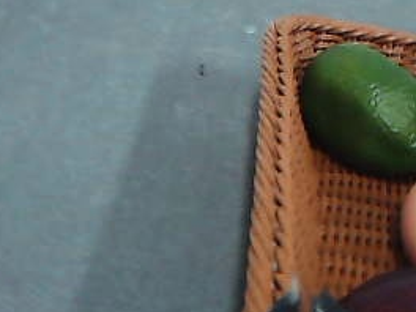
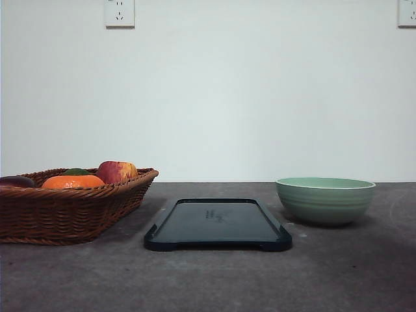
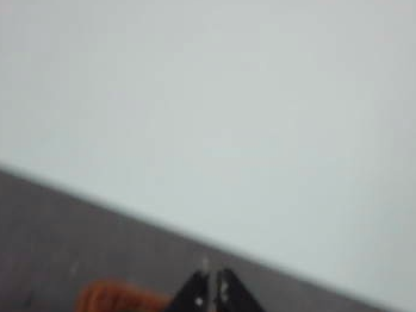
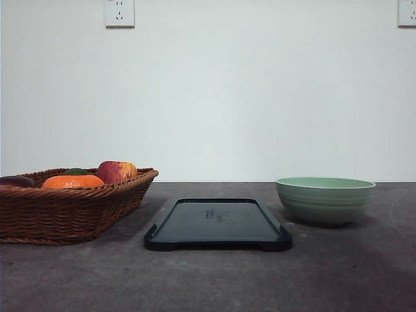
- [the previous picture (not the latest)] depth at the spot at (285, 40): 71.8 centimeters
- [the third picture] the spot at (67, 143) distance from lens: 73.4 centimeters
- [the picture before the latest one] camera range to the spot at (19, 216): 63.1 centimeters
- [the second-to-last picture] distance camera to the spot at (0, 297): 47.9 centimeters
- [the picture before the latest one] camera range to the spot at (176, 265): 68.8 centimeters
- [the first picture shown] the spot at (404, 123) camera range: 34.3 centimeters
